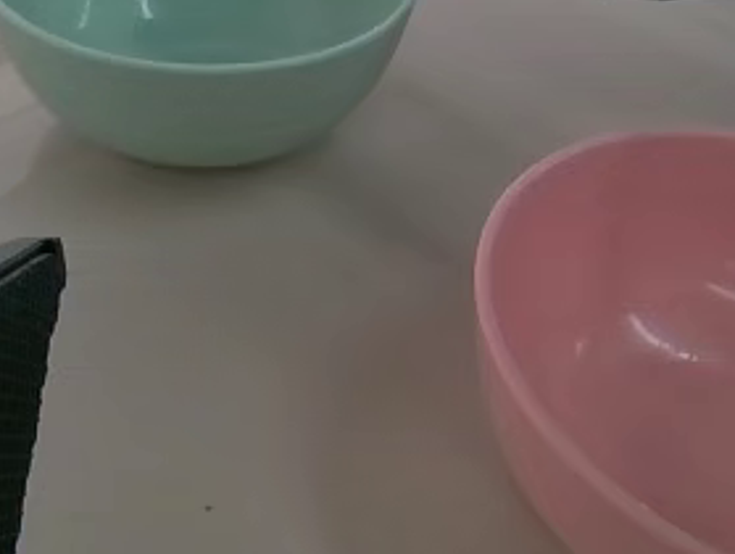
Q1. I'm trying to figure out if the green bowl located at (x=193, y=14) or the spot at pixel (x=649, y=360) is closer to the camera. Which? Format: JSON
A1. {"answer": "spot at pixel (x=649, y=360)"}

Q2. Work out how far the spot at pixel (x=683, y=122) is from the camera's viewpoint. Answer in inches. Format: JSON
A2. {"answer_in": 15.0}

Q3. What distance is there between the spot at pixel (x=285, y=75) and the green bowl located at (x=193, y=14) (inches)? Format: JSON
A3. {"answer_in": 3.9}

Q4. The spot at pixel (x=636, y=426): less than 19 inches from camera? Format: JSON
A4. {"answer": true}

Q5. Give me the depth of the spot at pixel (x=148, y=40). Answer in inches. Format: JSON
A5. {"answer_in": 14.2}

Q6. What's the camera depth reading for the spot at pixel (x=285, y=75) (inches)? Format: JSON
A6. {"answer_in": 11.2}

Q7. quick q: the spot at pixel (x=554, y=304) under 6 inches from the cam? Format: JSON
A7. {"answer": false}

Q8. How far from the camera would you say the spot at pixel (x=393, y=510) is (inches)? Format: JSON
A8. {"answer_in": 9.4}

